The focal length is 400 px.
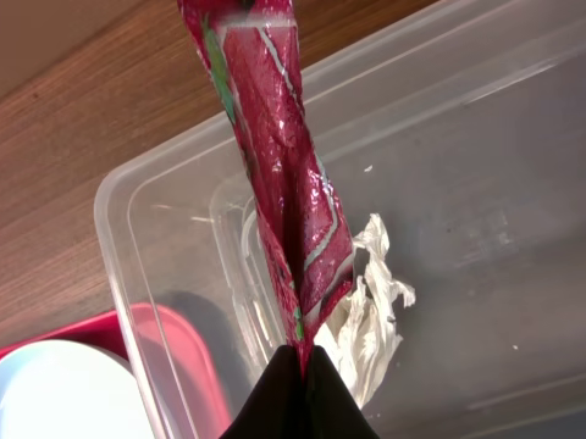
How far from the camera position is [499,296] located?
21.8cm

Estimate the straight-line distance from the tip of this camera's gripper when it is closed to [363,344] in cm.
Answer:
12.1

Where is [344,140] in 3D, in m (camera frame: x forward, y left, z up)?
(0.242, -0.032, 0.048)

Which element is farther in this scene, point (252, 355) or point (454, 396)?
point (252, 355)

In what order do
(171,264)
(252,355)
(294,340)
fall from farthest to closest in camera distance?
1. (171,264)
2. (252,355)
3. (294,340)

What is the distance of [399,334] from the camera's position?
0.760 feet

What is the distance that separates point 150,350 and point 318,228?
0.120 metres

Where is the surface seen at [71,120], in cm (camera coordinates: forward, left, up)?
(30.5, 17.0, 7.6)

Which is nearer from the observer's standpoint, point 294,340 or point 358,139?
point 294,340

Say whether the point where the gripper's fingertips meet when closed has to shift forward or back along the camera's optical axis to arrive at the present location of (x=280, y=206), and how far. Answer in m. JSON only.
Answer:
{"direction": "back", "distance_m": 0.018}

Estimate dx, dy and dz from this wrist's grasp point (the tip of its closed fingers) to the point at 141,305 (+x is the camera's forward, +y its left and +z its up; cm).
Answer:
(7.6, 6.6, -0.2)

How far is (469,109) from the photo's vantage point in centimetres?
22.7

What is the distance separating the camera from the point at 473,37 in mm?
216

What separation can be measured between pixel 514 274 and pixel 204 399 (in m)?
0.207

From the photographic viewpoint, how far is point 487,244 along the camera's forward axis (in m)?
0.222

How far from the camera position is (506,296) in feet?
0.712

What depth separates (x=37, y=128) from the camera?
314 mm

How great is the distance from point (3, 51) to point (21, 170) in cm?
8.7

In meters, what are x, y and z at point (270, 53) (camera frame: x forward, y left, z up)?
(0.072, 0.004, 0.030)

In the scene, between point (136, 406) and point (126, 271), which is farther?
point (136, 406)

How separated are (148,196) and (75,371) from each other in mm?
184

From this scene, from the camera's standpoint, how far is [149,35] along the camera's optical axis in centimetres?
29.0

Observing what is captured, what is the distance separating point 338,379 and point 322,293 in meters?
0.017

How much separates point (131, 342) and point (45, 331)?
0.189 metres

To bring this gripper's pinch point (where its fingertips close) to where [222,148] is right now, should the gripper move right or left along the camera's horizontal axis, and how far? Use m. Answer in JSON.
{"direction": "left", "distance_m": 0.030}

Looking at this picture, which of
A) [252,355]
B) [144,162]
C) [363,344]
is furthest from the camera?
[252,355]

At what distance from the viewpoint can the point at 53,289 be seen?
304 millimetres
